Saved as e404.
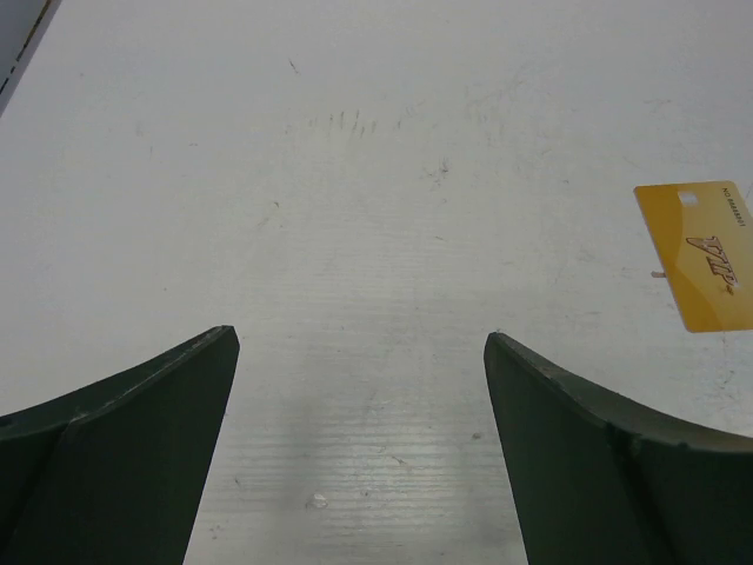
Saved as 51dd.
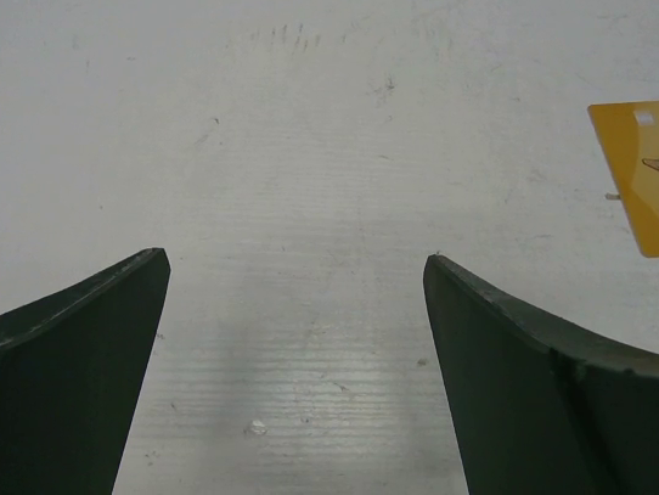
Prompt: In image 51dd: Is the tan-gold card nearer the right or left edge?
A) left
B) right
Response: B

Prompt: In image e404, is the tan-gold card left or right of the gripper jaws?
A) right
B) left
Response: A

